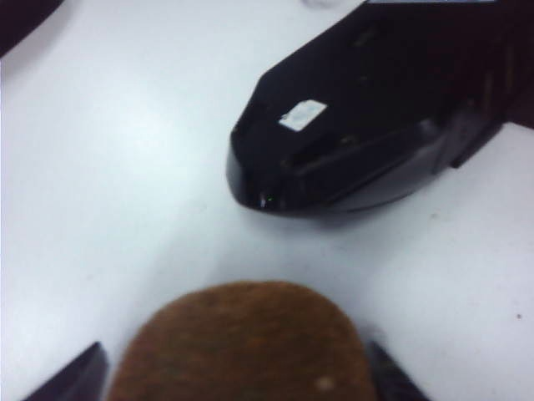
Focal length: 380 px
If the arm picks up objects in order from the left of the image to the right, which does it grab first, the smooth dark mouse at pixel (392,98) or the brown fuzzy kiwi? The brown fuzzy kiwi.
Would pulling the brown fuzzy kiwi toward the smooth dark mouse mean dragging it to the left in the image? No.
